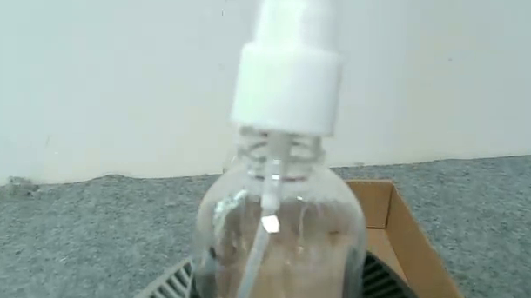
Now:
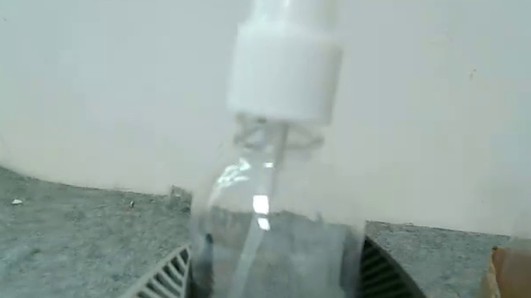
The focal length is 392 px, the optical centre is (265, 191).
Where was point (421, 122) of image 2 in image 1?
[216, 64]
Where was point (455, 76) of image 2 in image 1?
[230, 25]
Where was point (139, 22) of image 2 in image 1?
out of view
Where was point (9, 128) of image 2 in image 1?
out of view
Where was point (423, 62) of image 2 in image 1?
[204, 16]
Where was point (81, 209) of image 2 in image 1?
out of view
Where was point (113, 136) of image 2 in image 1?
out of view
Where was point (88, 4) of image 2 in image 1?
out of view
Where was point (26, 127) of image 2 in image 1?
out of view
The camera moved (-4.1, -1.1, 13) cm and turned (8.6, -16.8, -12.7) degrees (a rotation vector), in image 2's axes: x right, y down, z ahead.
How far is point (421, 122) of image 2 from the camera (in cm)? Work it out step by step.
In image 1: (216, 64)
Lens distortion: small
With the camera's turn undone = (216, 64) rotated by (-8.6, 16.8, 12.7) degrees = (353, 130)
Parallax in x = 353 - 421 = -68 px
Pixels from centre = 353 - 265 = 88 px
Depth = (focal length × move right - pixels from centre × move ahead) / parallax = (392 × (-4.1) - 88 × 13) / (-68) = (-1607.2 - 1144) / (-68) = -2751.2 / (-68) = 40.5 cm
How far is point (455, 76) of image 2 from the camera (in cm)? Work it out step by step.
In image 1: (230, 25)
Lens distortion: small
With the camera's turn undone = (230, 25) rotated by (-8.6, 16.8, 12.7) degrees = (375, 96)
Parallax in x = 375 - 455 = -80 px
Pixels from centre = 375 - 265 = 110 px
Depth = (focal length × move right - pixels from centre × move ahead) / parallax = (392 × (-4.1) - 110 × 13) / (-80) = (-1607.2 - 1430) / (-80) = -3037.2 / (-80) = 38.0 cm
